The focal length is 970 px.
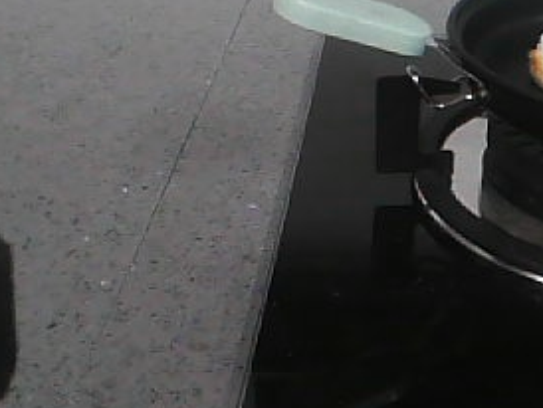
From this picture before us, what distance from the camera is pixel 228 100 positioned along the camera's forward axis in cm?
55.7

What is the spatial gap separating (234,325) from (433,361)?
8.0 cm

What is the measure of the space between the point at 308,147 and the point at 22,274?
0.504 feet

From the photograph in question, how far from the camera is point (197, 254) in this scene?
436 mm

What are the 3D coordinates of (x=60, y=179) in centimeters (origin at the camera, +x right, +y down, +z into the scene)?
(-10.1, -1.3, 49.1)

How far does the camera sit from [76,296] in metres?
0.416

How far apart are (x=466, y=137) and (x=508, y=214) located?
2.66 inches

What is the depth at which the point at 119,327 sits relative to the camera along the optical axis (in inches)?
15.64

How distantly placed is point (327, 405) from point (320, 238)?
3.96 inches

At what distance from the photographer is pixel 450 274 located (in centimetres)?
41.0

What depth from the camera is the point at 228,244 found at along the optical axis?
44.0cm

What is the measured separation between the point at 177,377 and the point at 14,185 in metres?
0.162

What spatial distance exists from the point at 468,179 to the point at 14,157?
0.228 meters

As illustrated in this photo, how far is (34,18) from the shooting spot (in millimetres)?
659

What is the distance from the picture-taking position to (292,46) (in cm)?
61.6

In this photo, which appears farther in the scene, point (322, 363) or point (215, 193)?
point (215, 193)

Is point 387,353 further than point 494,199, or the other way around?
point 494,199

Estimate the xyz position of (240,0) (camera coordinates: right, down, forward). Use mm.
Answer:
(-23, -143, 682)

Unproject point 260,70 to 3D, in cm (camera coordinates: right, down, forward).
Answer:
(-0.7, -8.1, 59.0)

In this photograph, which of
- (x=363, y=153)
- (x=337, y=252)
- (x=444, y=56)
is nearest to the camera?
(x=444, y=56)

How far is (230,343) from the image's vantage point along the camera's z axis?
15.21 inches

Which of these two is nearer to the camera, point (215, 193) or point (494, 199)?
point (494, 199)

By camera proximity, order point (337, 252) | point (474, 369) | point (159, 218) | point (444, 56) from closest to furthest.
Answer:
point (474, 369), point (444, 56), point (337, 252), point (159, 218)
